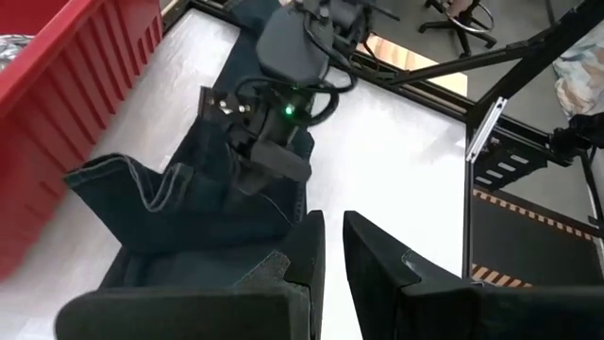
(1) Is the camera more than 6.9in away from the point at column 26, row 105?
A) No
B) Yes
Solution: B) Yes
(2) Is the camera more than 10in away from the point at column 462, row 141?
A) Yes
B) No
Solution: A) Yes
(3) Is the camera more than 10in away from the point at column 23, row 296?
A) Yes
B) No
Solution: A) Yes
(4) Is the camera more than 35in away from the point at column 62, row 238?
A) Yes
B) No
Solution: B) No
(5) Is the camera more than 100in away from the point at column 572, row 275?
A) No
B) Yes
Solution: A) No
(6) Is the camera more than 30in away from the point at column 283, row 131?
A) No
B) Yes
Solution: A) No
